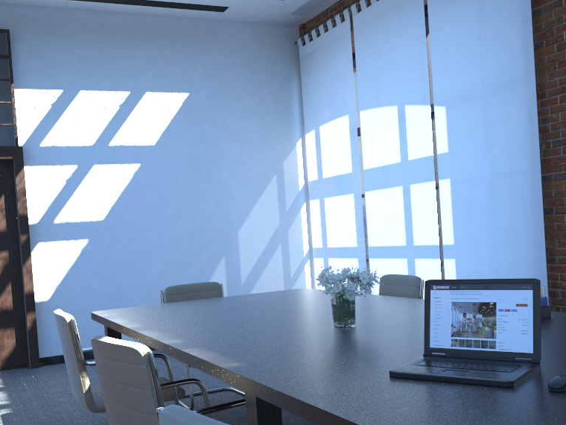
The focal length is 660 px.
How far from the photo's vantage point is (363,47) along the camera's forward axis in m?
7.47

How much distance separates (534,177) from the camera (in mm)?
5428

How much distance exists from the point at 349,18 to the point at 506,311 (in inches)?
239

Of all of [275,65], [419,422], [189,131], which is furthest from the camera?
[275,65]

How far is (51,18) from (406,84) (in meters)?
4.01

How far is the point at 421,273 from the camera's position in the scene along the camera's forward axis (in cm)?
673

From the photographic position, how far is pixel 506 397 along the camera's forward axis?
1.78 m

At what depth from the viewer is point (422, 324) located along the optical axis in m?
3.15

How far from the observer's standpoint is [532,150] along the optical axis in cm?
544

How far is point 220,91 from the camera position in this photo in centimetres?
834

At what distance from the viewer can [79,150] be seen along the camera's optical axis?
7506 millimetres

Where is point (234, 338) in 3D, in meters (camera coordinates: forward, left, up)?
(3.08, 0.23, -0.60)

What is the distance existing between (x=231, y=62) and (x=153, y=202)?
2.07 meters

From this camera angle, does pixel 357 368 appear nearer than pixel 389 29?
Yes

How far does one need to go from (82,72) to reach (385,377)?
645 centimetres

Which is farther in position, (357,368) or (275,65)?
(275,65)

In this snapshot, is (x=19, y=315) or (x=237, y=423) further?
(x=19, y=315)

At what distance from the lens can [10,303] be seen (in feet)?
23.3

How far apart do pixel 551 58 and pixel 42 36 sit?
17.3 feet

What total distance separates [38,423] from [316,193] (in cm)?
475

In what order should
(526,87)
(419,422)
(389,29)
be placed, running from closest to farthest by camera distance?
(419,422) → (526,87) → (389,29)

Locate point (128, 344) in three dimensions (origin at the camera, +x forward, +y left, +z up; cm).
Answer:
(243, 58, -49)

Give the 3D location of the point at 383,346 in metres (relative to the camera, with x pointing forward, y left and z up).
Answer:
(2.64, -0.41, -0.54)
